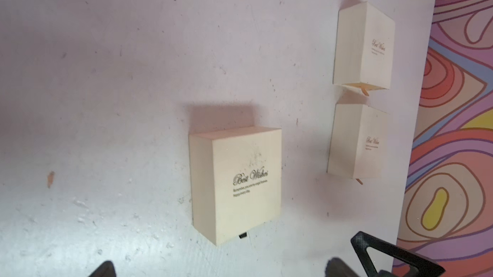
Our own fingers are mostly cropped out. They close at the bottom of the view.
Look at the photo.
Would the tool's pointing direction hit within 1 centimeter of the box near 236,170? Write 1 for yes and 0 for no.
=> 0
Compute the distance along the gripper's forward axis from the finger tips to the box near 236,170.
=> 10.0 centimeters
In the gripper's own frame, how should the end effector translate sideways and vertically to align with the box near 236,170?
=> 1.5 centimeters right and 2.0 centimeters down
